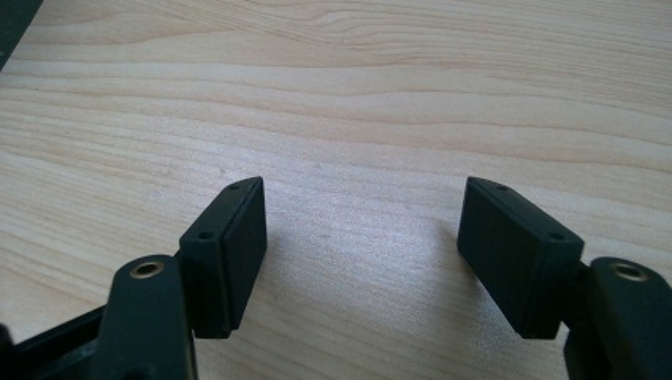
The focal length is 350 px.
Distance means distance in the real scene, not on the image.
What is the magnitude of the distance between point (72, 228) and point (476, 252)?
0.12m

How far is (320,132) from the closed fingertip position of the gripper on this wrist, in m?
0.03

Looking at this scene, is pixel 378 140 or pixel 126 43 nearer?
pixel 378 140

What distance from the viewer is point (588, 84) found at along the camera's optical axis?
13.8 centimetres

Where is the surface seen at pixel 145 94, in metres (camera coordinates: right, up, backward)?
(-0.076, 0.038, -0.137)

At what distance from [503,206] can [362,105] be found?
73 millimetres

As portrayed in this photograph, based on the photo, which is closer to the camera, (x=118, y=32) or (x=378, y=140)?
(x=378, y=140)

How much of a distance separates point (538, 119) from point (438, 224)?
0.201 ft

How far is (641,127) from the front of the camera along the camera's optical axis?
127 mm

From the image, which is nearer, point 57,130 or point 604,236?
point 604,236

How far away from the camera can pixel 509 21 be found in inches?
6.21

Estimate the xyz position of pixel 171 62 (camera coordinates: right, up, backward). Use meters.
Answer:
(-0.070, 0.054, -0.146)

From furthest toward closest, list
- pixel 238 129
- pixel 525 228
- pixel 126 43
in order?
1. pixel 126 43
2. pixel 238 129
3. pixel 525 228

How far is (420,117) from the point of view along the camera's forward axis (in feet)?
0.42

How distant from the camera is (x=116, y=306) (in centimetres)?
5.2

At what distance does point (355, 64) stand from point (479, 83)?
0.05 meters

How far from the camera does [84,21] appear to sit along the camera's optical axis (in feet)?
0.52

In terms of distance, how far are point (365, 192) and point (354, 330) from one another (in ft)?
0.14

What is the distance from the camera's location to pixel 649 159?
0.395ft

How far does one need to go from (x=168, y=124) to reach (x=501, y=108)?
127 millimetres

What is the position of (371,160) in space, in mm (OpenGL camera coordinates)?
(13, 10, -120)

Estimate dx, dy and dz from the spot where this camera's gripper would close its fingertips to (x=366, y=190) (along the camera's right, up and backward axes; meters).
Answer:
(0.002, 0.006, -0.002)

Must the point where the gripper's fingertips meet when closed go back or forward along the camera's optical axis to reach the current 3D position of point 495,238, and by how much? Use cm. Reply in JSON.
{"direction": "back", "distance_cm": 3.6}

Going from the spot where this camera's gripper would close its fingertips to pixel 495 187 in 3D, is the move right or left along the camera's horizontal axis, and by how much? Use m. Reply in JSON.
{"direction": "right", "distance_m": 0.030}

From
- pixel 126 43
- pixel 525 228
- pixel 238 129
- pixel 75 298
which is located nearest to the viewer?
pixel 525 228

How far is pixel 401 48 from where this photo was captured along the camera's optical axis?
0.15 metres

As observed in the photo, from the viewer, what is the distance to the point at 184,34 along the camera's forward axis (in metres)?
0.15
